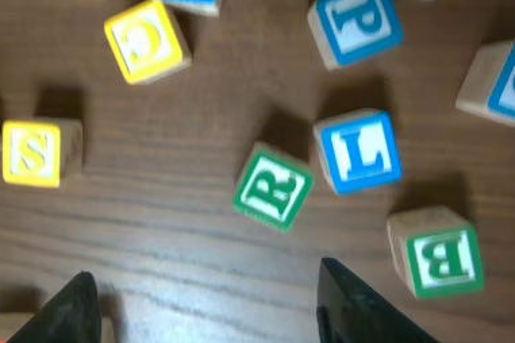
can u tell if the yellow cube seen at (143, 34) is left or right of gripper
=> left
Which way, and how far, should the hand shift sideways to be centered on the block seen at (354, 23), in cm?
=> right 6.7
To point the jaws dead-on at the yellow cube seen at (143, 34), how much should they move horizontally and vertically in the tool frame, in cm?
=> left 2.4, then up 3.3
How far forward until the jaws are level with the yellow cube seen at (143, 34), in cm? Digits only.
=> 13.0
